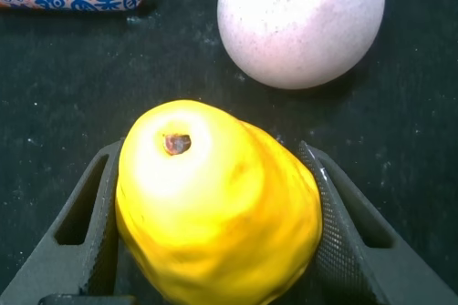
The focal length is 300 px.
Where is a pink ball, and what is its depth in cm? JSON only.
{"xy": [300, 36], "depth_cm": 11.0}
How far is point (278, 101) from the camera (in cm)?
14.5
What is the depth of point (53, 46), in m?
0.156
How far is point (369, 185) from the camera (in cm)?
13.5
